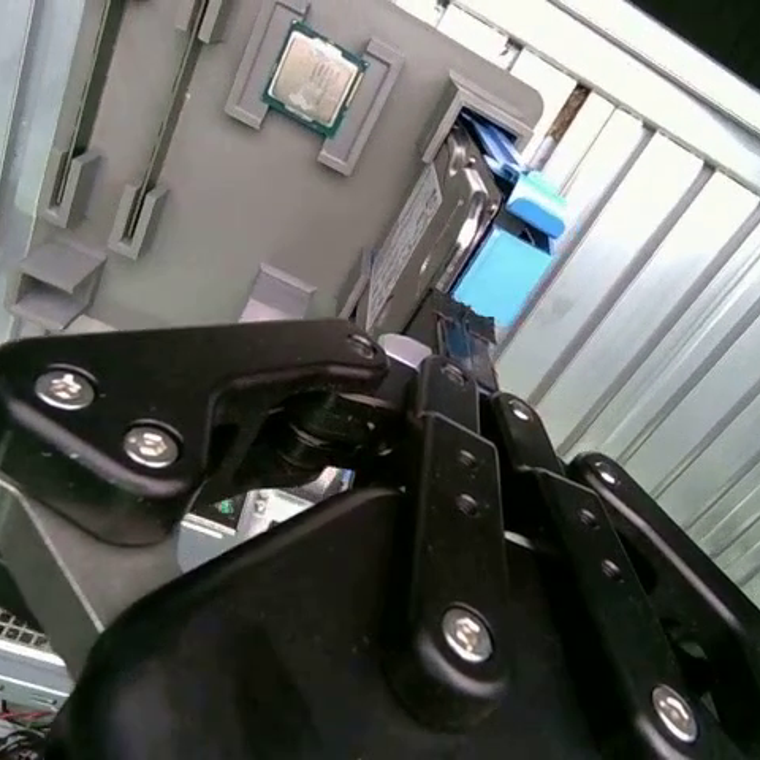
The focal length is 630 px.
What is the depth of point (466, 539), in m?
0.080
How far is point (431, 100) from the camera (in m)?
0.297
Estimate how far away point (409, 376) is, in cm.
12.7
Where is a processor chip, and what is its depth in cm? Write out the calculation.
Pixel: (315, 78)
Edges: (294, 118), (332, 43)
Size in the image = sqrt((332 - 294)^2 + (118 - 43)^2) = 84 px
Actual size: about 3.6 cm
Depth = focal length * actual size / size in the image = 630 * 3.6 / 84 = 27.0 cm
